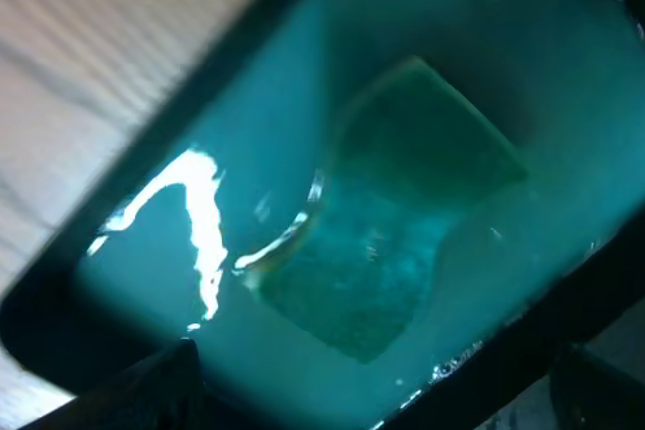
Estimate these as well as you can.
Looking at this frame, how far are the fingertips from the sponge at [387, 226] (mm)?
86
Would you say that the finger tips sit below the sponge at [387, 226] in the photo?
yes
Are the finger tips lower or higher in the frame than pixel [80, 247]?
lower
